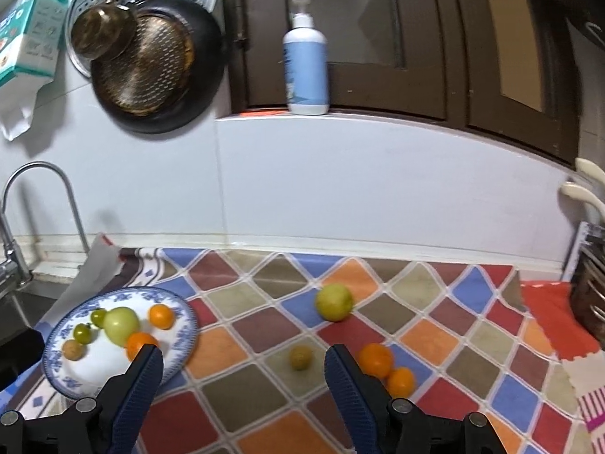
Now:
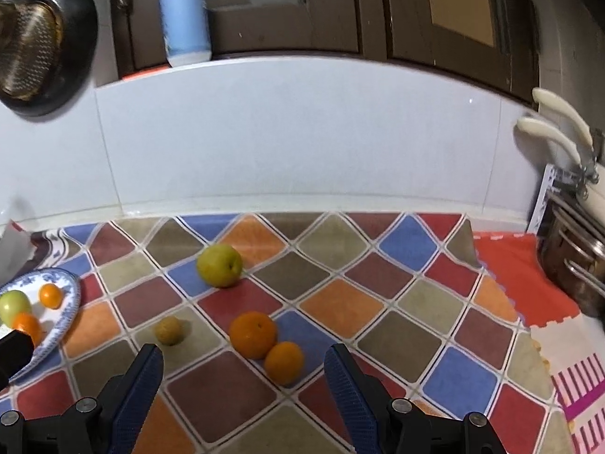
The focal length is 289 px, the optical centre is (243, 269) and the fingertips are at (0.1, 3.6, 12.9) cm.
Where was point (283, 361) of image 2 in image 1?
[400, 383]
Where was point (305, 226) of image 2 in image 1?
[397, 272]
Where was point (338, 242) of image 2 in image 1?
[420, 286]
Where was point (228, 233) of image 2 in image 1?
[333, 273]
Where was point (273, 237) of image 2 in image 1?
[371, 280]
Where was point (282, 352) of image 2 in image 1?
[400, 376]
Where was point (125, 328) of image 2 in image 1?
[251, 353]
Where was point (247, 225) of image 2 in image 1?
[350, 268]
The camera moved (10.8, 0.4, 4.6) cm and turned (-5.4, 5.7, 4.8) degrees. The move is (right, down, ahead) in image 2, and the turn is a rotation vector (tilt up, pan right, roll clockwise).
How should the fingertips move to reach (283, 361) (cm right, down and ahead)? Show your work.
Match in image 1: (400, 383)
Lens distortion: too large to triangulate
Depth by eye ≈ 21.0 cm
Right of the camera ≈ 3.0 cm
Down from the camera ≈ 7.0 cm
From the fingertips = (right, down, depth) − fingertips = (3.0, 7.0, 21.0) − (0.1, 3.6, 12.9) = (2.9, 3.4, 8.1) cm
Would closing now pinch that exact spot? no
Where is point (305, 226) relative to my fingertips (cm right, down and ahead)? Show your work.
Match in image 1: (397, 272)
Lens distortion: too large to triangulate
Depth by eye ≈ 35.8 cm
Right of the camera ≈ 7.8 cm
Down from the camera ≈ -5.5 cm
From the fingertips = (right, down, depth) − fingertips = (7.8, -5.5, 35.8) − (0.1, 3.6, 12.9) = (7.7, -9.1, 22.9) cm
Would closing now pinch that exact spot? no
